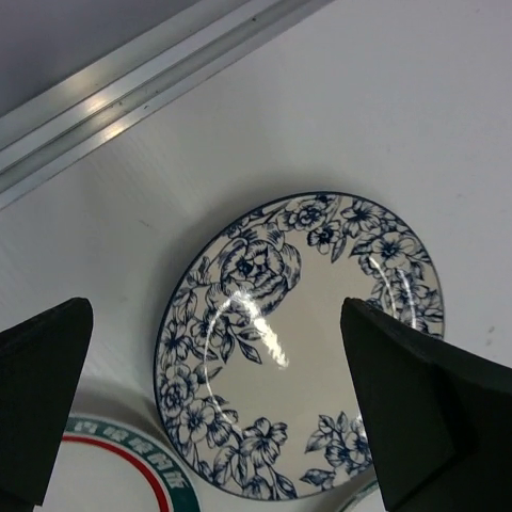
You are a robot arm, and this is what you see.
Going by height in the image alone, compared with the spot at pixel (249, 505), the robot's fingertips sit higher.
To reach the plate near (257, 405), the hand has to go right.
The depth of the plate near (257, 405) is 29.1 cm.
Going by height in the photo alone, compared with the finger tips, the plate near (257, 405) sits lower.
